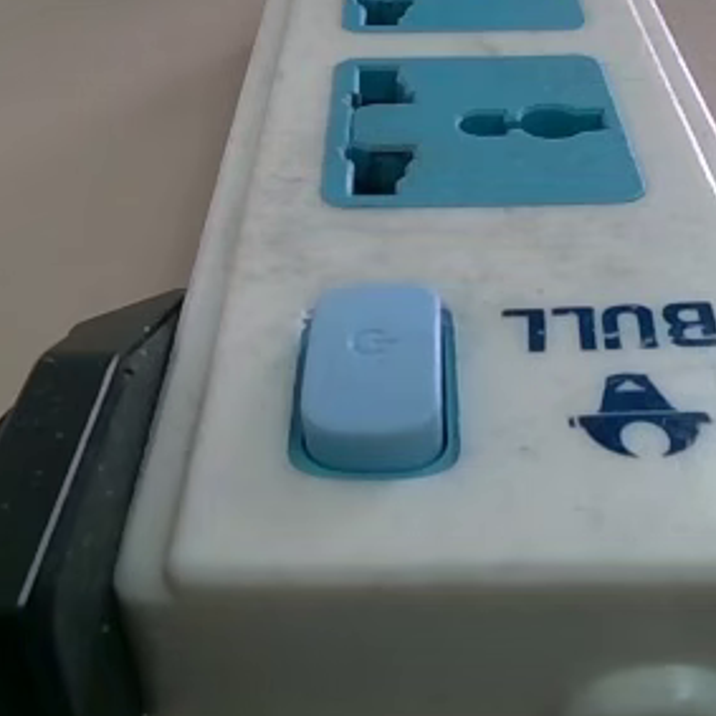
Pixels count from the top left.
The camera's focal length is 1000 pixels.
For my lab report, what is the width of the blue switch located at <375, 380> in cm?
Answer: Roughly 1.1 cm.
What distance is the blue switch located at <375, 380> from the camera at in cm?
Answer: Roughly 7.4 cm.
